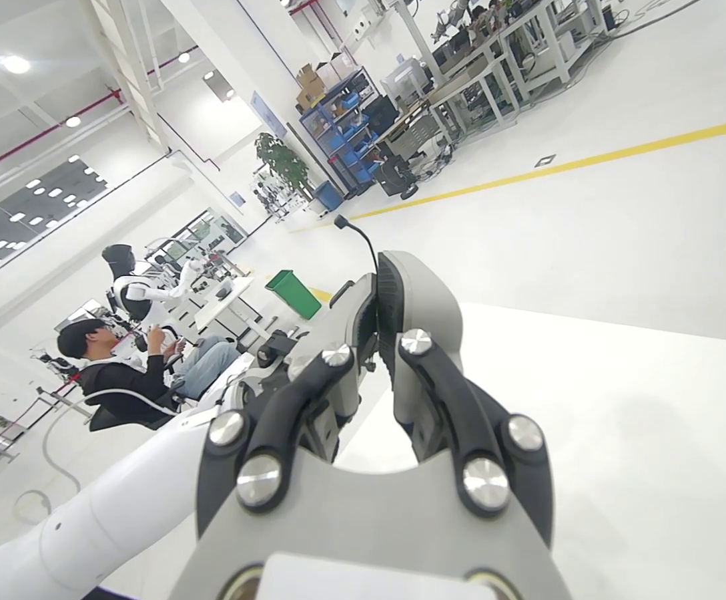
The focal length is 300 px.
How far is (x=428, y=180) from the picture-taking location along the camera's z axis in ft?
11.286

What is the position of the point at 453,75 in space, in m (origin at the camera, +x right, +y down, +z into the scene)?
(1.161, -2.870, 3.470)

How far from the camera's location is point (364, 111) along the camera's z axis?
14.508ft

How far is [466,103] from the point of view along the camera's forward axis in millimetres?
3658

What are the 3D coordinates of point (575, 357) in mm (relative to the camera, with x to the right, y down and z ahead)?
(292, 77, 403)

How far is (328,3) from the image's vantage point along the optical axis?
18.527 ft

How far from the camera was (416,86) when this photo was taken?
3.626m

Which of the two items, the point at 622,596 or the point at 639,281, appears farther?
the point at 639,281

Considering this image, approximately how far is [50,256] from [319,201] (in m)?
4.799

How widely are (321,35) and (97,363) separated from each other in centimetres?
745.0

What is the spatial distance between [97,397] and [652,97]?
3.889m

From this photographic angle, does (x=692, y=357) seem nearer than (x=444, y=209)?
Yes

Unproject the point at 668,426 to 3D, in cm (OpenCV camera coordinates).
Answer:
(30.9, 12.6, 30.2)

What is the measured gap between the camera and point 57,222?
5572 mm

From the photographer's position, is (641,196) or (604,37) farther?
(604,37)

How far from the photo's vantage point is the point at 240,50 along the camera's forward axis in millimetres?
4199

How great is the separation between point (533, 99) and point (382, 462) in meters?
4.083

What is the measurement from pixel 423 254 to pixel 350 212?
2.707 metres

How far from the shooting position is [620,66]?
91.54 inches

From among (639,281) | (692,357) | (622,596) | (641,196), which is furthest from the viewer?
(641,196)

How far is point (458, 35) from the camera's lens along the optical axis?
3377mm

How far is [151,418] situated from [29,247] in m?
5.853

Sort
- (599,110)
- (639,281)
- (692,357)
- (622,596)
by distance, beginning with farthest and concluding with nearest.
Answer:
(599,110)
(639,281)
(692,357)
(622,596)
